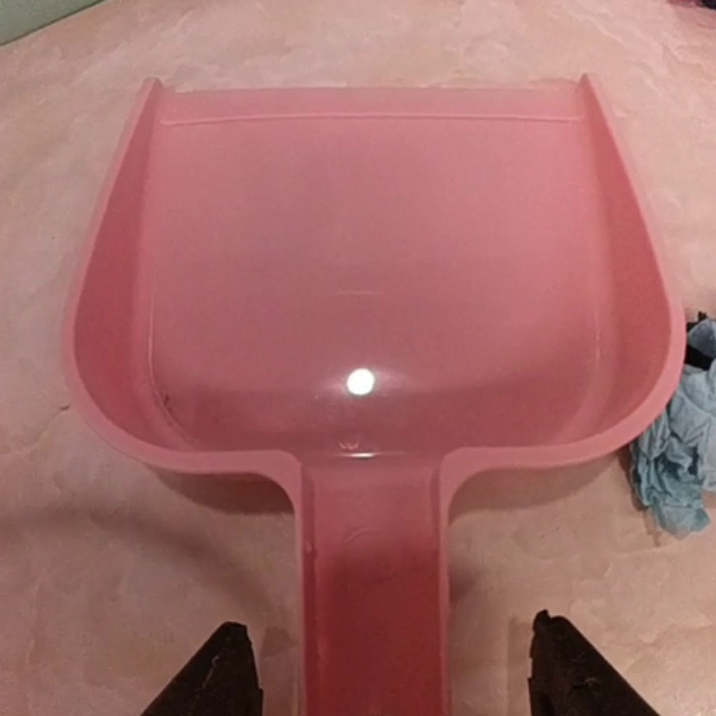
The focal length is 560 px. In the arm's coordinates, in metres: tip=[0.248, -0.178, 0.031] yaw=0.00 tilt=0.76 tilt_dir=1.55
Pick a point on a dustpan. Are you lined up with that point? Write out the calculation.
Dustpan: pixel (365, 299)
Going straight down, the gripper lands at: (393, 641)
Offset right in the image ≈ -0.005 m
Offset up in the image ≈ 0.079 m
Image right, in the arm's axes = (cos(yaw), sin(yaw)) = (cos(0.00), sin(0.00)) = (1.000, 0.000)
Image up, in the arm's axes = (-sin(yaw), cos(yaw)) = (0.000, 1.000)
Move = offset right * image right + offset up * image up = -0.005 * (1.000, 0.000) + 0.079 * (0.000, 1.000) = (-0.005, 0.079) m
Target = tip + move = (0.248, -0.178) + (-0.005, 0.079) = (0.243, -0.099) m
Length of the move = sqrt((-0.005)^2 + 0.079^2) = 0.079 m
Lined up (within 0.02 m)? 0.079 >= 0.02, so no
